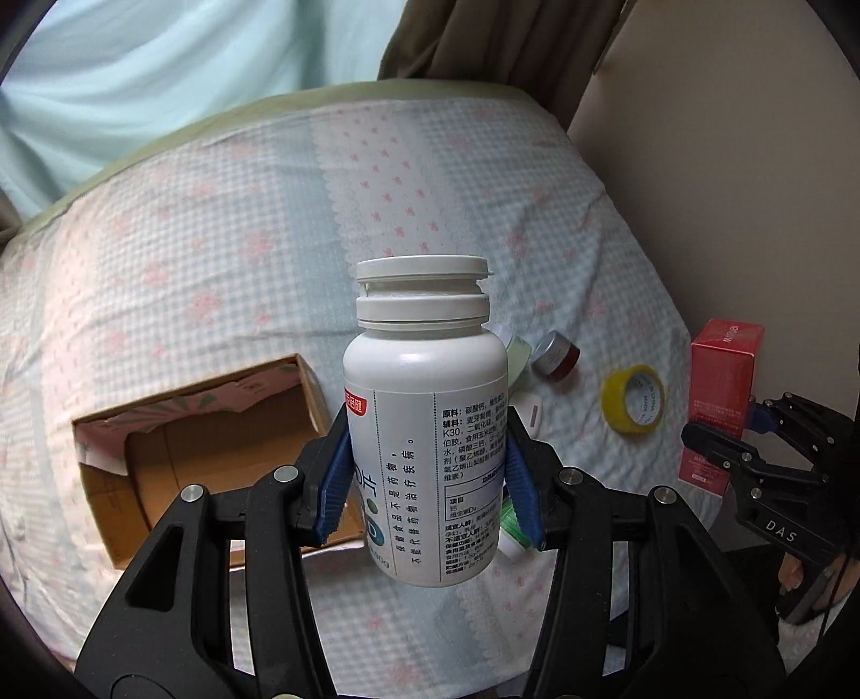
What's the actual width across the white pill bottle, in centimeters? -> 4.3 cm
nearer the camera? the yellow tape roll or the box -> the box
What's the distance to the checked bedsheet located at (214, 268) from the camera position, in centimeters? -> 36.9 cm
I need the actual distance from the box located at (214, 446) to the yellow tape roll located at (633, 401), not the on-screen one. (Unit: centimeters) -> 56.4 cm
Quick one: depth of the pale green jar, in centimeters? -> 34.4 cm
